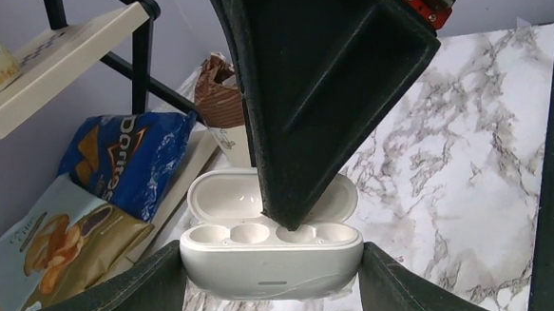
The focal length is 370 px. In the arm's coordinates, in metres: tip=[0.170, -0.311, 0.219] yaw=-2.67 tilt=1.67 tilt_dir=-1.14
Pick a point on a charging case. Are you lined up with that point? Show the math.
Charging case: at (239, 257)
Going straight down, the gripper lands at: (273, 252)
Offset right in the image ≈ -0.005 m
Offset up in the image ≈ -0.016 m
Image right, in the arm's axes = (cos(yaw), sin(yaw)) = (cos(-2.67), sin(-2.67)) = (-0.891, -0.454)
Image up, in the arm's axes = (-sin(yaw), cos(yaw)) = (0.454, -0.891)
Move = offset right × image right + offset up × image up = -0.005 × (-0.891, -0.454) + (-0.016) × (0.454, -0.891) = (-0.003, 0.017) m
Goal = tip + move = (0.170, -0.311) + (-0.003, 0.017) = (0.167, -0.294) m
Length of the move = √((-0.003)² + 0.017²) = 0.017 m
Lined up (within 0.02 m)? 0.017 < 0.02, so yes
